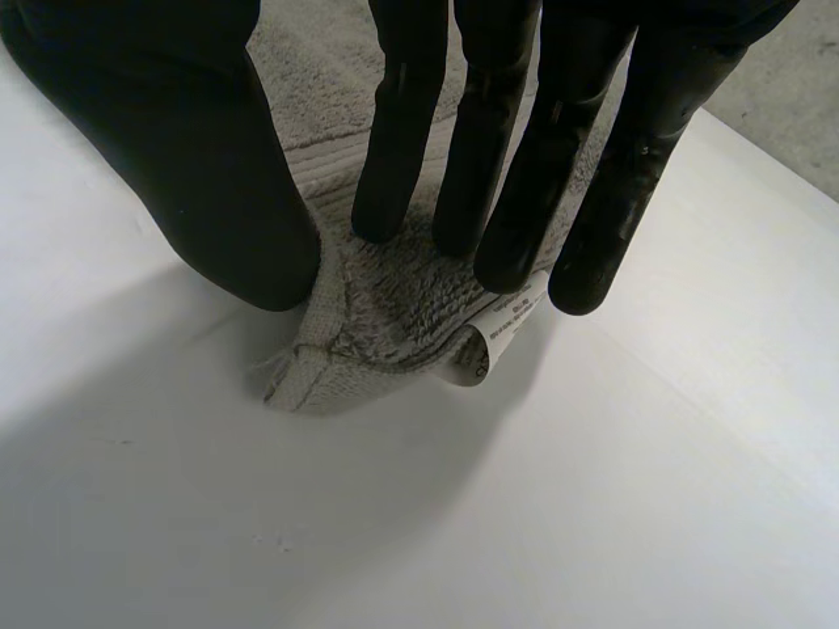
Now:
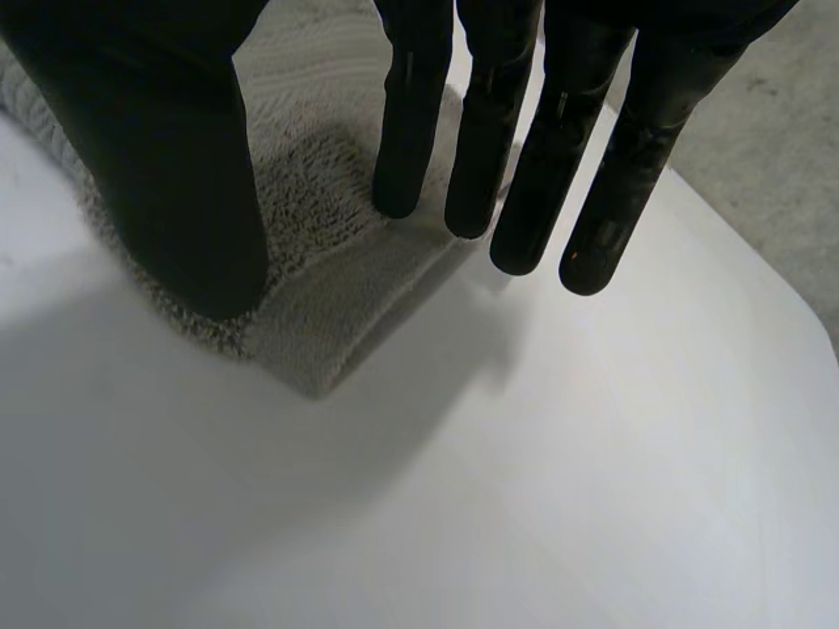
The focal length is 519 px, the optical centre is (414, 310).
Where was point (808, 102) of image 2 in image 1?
out of view
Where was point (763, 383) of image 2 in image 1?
out of view
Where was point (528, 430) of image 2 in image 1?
[727, 377]
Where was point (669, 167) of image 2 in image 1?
[744, 139]
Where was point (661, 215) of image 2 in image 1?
[755, 187]
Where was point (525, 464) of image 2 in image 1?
[733, 402]
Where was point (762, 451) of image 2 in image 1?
out of view
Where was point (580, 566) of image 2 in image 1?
[797, 474]
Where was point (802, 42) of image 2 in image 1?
out of view
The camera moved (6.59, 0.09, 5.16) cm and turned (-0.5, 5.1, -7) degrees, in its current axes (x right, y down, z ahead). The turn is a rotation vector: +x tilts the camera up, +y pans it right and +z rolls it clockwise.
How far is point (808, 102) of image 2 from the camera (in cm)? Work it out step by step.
Match in image 1: out of view, so can't triangulate
Estimated depth ≈ 49.2 cm
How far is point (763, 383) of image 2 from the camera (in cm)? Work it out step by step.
Match in image 1: out of view, so can't triangulate
Estimated depth ≈ 31.2 cm
